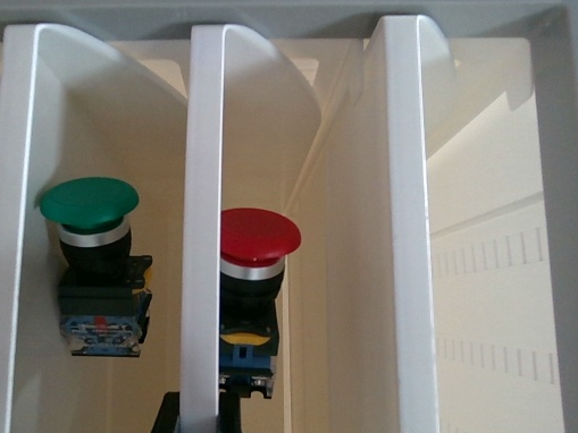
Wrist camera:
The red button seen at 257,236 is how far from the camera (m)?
The depth is 0.168 metres.
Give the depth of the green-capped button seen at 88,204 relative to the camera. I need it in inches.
Depth: 6.9 inches.
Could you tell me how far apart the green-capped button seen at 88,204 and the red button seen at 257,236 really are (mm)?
That's roughly 68 millimetres.
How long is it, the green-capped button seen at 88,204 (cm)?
Maybe 3.7 centimetres.
